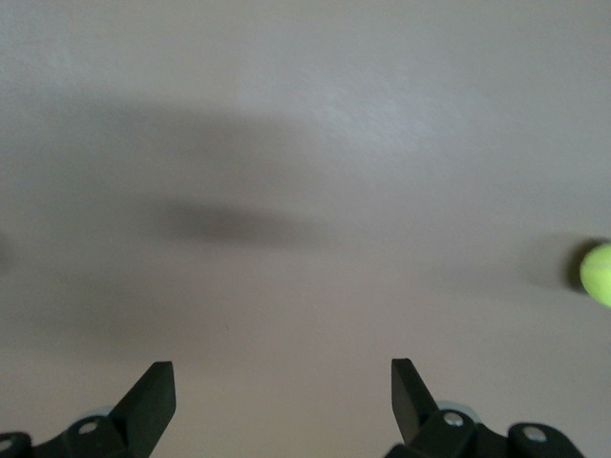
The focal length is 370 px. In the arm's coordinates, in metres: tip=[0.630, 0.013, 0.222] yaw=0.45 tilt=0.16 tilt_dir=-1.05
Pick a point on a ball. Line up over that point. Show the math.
Ball: at (595, 269)
Spot straight below the gripper: (292, 230)
Offset right in the image ~ 0.299 m
Offset up in the image ~ -0.036 m
Image right, in the arm's axes = (cos(yaw), sin(yaw)) = (cos(0.45), sin(0.45)) = (0.900, 0.435)
Image up, in the arm's axes = (-sin(yaw), cos(yaw)) = (-0.435, 0.900)
Move = offset right * image right + offset up * image up = 0.299 * (0.900, 0.435) + (-0.036) * (-0.435, 0.900) = (0.285, 0.098) m
Target = tip + move = (0.630, 0.013) + (0.285, 0.098) = (0.915, 0.111) m
Distance to move = sqrt(0.285**2 + 0.098**2) = 0.301 m
Already lined up (within 0.02 m)? 0.301 >= 0.02, so no
